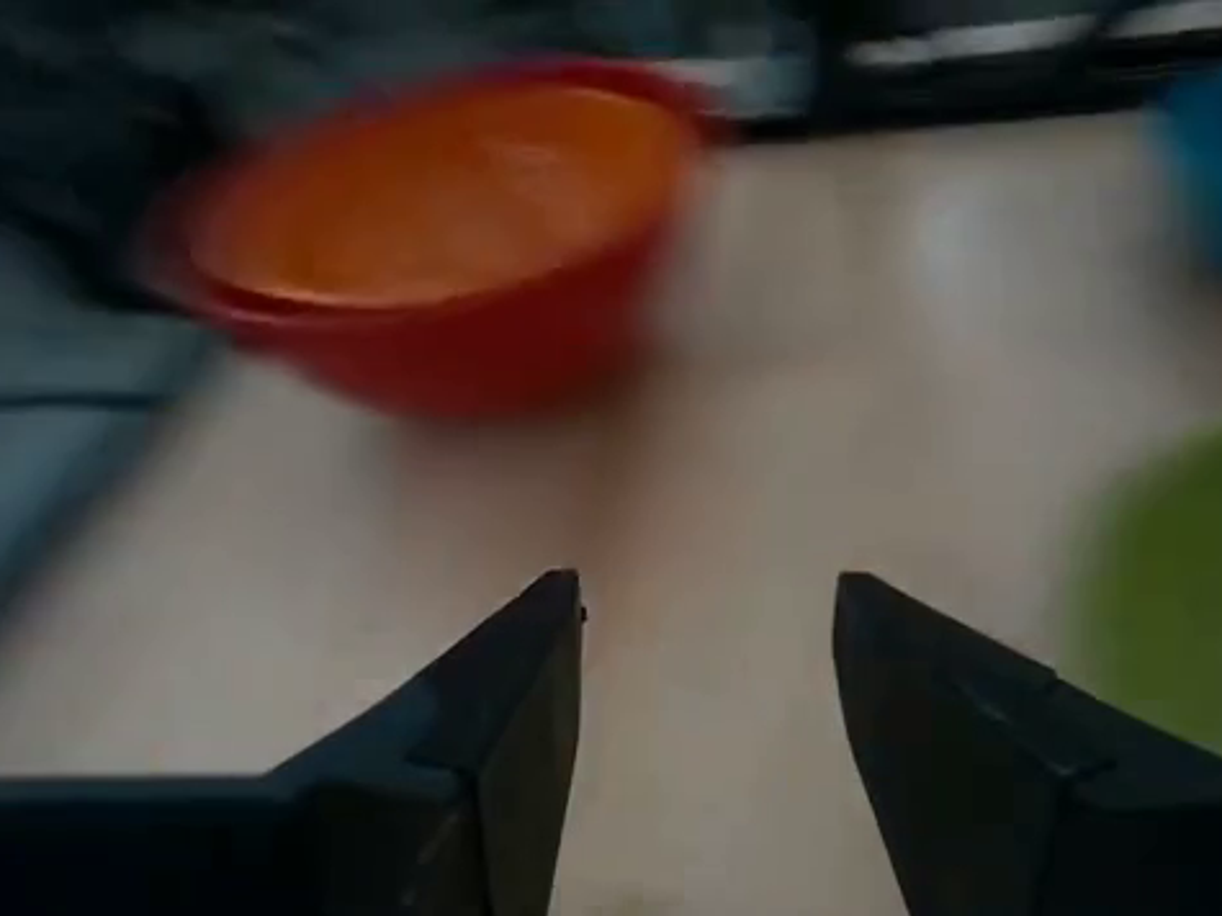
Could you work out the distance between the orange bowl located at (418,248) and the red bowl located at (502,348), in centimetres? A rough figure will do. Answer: 14
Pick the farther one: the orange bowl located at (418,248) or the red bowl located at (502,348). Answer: orange bowl
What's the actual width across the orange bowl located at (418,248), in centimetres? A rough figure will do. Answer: 20
